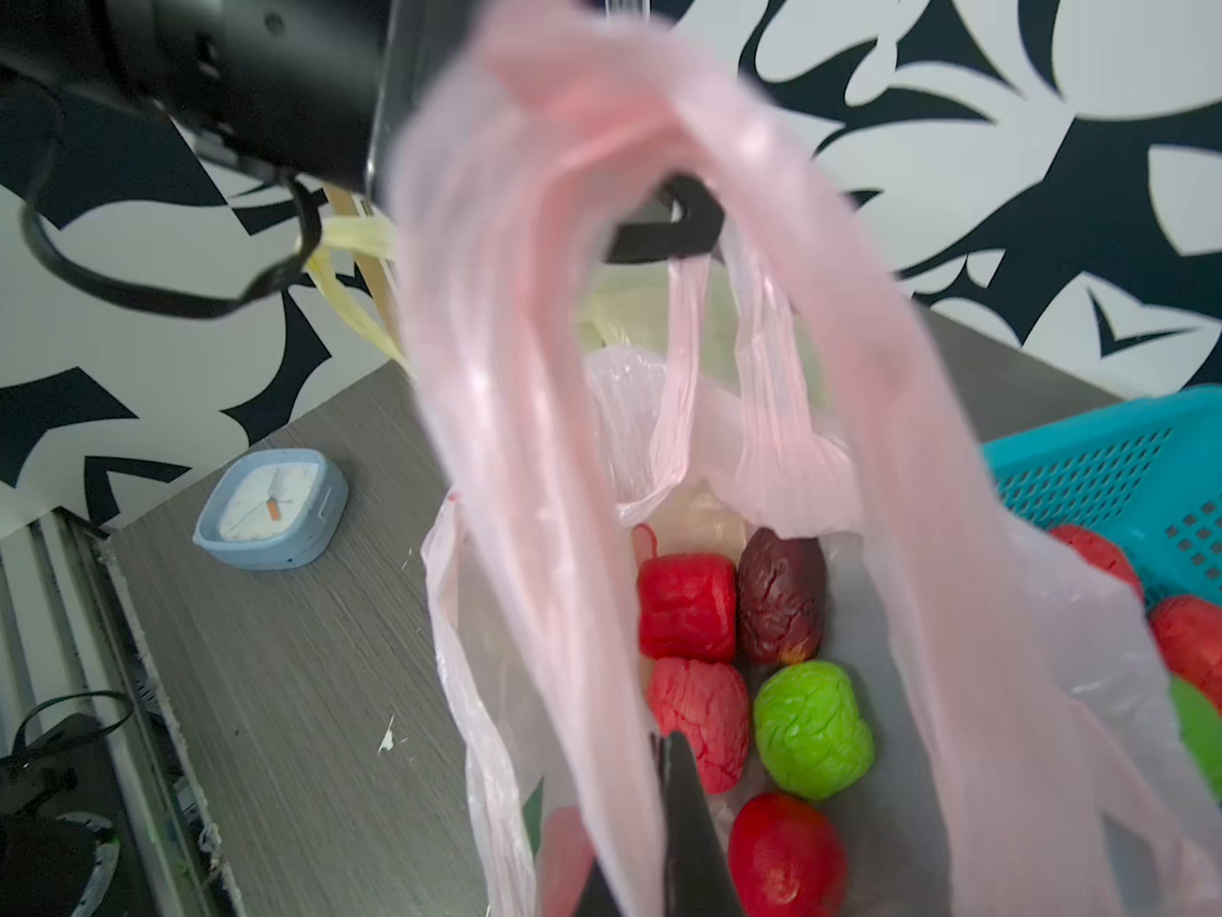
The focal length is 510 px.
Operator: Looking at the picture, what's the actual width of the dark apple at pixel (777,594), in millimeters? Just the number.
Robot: 48
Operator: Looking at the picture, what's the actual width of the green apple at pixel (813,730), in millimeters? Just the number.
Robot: 54
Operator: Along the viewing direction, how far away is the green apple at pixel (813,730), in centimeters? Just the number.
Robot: 24.8
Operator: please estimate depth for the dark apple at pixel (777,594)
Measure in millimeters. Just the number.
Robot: 275
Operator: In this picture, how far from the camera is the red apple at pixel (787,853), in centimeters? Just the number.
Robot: 22.4
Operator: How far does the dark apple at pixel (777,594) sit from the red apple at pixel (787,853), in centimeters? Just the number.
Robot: 10.6
